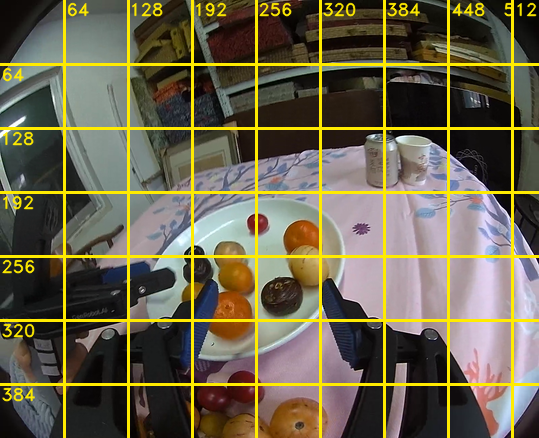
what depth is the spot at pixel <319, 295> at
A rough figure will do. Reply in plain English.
Close to 187 mm.
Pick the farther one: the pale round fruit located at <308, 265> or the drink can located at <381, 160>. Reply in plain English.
The drink can is deeper.
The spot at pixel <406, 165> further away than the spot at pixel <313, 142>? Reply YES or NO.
NO
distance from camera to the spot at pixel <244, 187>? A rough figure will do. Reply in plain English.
It's about 481 mm away.
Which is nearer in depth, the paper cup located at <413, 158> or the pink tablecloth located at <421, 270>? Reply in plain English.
The pink tablecloth, it seems.
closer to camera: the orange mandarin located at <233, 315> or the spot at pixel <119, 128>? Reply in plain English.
That's the orange mandarin located at <233, 315>.
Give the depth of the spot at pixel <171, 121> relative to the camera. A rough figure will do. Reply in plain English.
Roughly 1292 mm from the viewpoint.
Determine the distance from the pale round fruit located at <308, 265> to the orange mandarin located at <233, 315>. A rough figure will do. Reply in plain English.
I'd say 84 mm.
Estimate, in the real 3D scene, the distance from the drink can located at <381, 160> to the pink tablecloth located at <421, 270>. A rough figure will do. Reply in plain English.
Straight line: 208 mm.
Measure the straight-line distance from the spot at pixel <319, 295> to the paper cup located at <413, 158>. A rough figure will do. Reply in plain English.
Around 297 mm, point to point.
